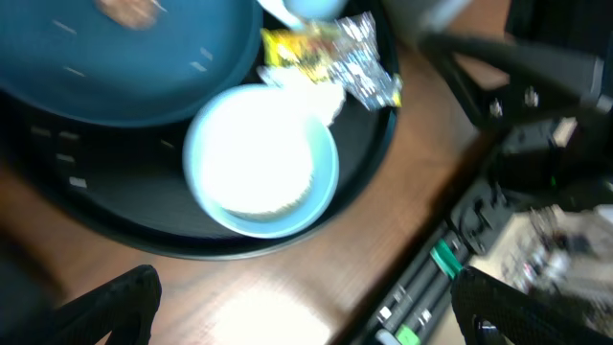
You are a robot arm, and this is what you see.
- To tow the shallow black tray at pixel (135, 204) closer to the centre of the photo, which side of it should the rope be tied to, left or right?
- Right.
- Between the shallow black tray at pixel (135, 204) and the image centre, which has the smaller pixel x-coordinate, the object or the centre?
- The object.
